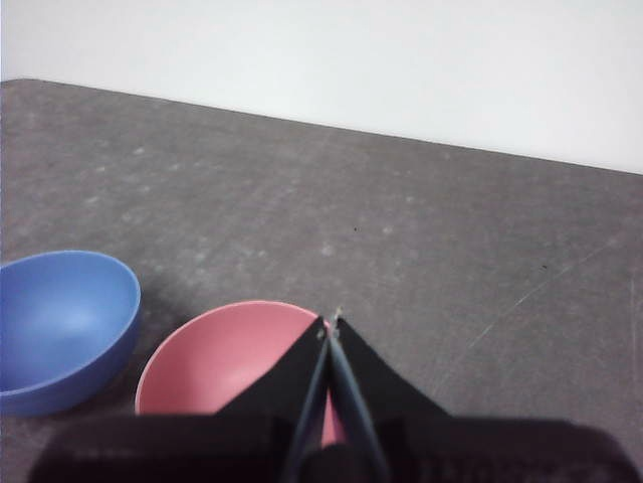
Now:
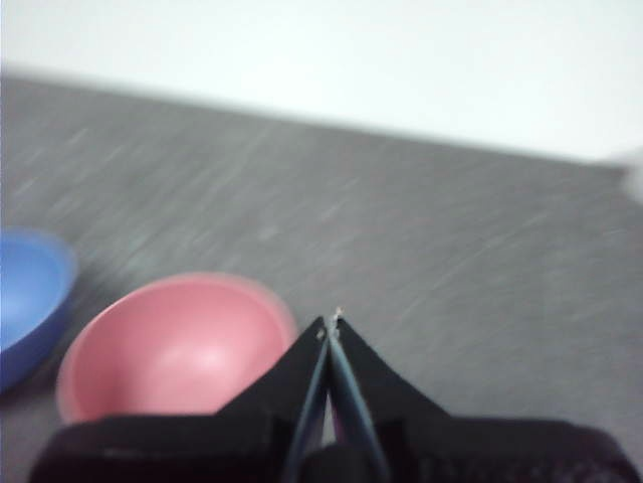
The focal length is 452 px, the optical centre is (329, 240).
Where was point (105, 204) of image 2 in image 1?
[168, 220]
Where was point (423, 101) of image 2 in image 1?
[483, 110]
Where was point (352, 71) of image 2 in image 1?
[408, 82]
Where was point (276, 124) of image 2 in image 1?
[330, 136]
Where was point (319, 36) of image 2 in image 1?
[376, 48]
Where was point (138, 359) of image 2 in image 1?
[204, 381]
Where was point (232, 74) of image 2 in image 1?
[287, 88]
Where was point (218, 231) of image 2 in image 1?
[277, 247]
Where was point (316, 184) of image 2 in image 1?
[373, 198]
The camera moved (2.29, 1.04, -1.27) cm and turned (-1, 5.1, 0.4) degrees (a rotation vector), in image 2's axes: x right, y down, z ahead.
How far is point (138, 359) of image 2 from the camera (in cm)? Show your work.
Same point in image 1: (204, 381)
Lens distortion: small
Corrected for the turn = (204, 381) rotated by (1, -5.1, -0.4) degrees = (161, 377)
Shift in x = 161 - 138 = 23 px
Pixels from centre = 161 - 329 = -168 px
Depth = (focal length × move right - pixels from centre × move ahead) / shift = (452 × 2.29 - (-168) × (-1.27)) / 23 = (1035.08 - 213.36) / 23 = 821.72 / 23 = 35.7 cm
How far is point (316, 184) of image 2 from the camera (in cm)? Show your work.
Same point in image 1: (373, 198)
Lens distortion: small
Corrected for the turn = (373, 198) rotated by (1, -5.1, -0.4) degrees = (332, 190)
Shift in x = 332 - 316 = 16 px
Pixels from centre = 332 - 329 = 3 px
Depth = (focal length × move right - pixels from centre × move ahead) / shift = (452 × 2.29 - 3 × (-1.27)) / 16 = (1035.08 - (-3.81)) / 16 = 1038.89 / 16 = 64.9 cm
